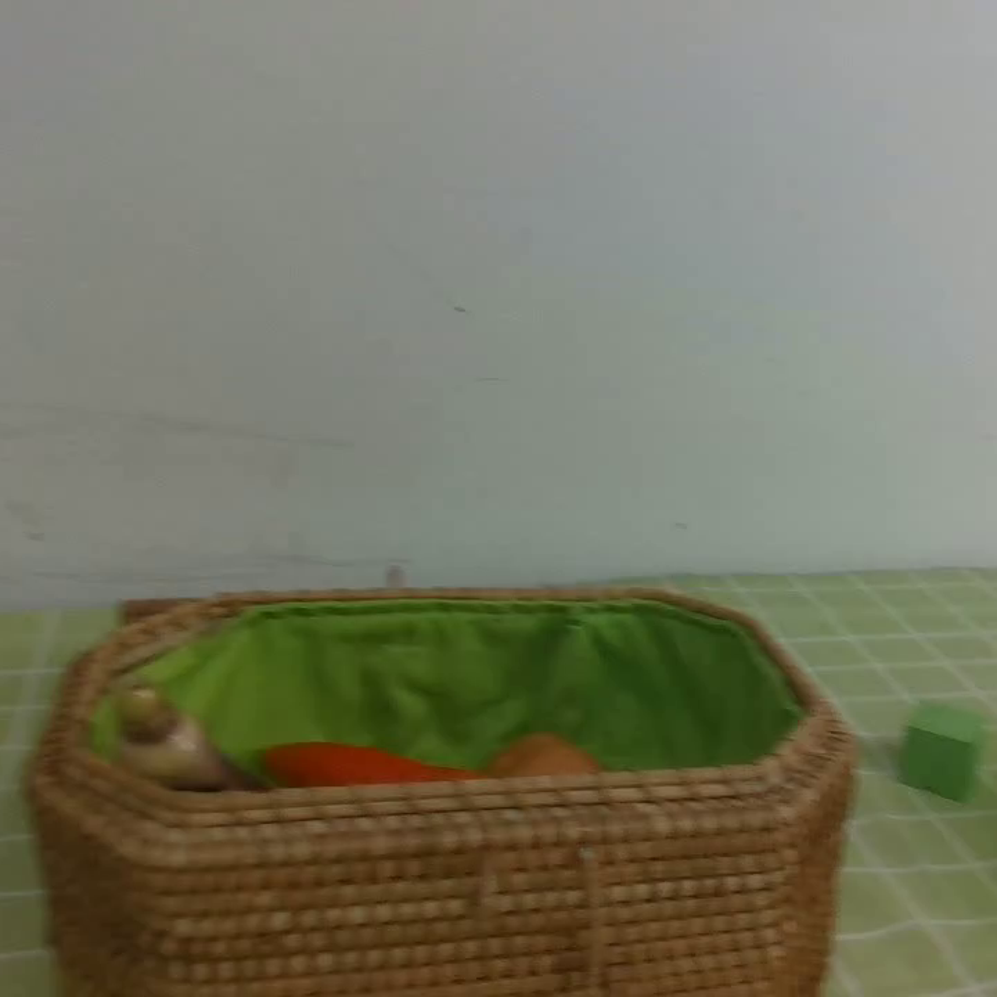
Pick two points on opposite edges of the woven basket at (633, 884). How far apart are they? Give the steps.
Real span ≈ 25.3 cm
Edge pixels: (28, 793), (850, 793)
Span in the image = 850 - 28 = 822 px
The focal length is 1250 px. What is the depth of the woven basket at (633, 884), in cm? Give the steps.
Distance = focal length · real span / span in the image = 1250 · 25.3 / 822 = 38.5 cm
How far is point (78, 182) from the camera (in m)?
0.657
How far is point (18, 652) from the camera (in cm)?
66.8
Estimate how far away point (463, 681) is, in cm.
51.6
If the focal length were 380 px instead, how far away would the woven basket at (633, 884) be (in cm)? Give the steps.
Distance = focal length · real span / span in the image = 380 · 25.3 / 822 = 11.7 cm
